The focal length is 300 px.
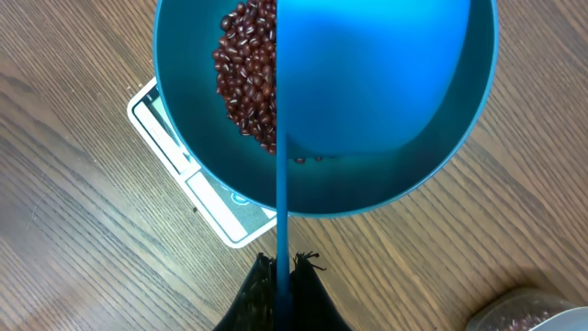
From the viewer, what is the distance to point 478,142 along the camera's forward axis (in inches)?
9.47

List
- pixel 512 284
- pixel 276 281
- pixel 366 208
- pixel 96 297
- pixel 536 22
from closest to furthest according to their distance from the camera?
pixel 276 281 → pixel 366 208 → pixel 536 22 → pixel 512 284 → pixel 96 297

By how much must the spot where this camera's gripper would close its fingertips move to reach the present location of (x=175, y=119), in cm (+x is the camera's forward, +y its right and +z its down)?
(5.8, -5.9, -5.7)

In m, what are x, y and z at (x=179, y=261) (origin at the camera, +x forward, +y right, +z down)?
(0.271, -0.102, 0.089)

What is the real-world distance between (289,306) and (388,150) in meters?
0.133

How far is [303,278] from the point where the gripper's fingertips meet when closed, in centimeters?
2.1

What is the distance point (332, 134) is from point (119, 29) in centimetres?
20.8

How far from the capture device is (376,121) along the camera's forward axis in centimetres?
17.2

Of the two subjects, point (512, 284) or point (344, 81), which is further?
point (512, 284)

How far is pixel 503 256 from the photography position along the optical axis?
249mm

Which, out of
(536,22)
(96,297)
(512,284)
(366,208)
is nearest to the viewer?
(366,208)

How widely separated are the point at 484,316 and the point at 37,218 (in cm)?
40.4

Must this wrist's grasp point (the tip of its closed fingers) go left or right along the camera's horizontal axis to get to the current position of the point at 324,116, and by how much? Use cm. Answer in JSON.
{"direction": "right", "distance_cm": 2.0}

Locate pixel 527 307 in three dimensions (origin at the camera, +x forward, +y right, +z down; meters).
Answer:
(0.220, 0.176, 0.107)

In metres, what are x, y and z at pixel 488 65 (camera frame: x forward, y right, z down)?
(0.138, 0.092, -0.046)

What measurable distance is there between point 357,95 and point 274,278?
124 mm

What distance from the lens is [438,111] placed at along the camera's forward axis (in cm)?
16.2

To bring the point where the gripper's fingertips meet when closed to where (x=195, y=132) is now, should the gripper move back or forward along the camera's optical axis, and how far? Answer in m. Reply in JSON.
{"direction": "forward", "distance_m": 0.070}

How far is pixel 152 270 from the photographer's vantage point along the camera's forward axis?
10.78 inches

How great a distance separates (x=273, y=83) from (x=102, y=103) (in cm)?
17.0

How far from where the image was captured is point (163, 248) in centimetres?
27.1

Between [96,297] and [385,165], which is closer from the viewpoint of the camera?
[385,165]

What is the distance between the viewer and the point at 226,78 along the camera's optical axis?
19.6 centimetres

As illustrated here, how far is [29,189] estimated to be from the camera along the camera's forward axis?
0.897 feet

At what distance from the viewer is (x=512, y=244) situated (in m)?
0.248

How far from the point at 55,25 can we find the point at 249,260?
26.5cm

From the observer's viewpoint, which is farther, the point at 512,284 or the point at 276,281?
the point at 512,284
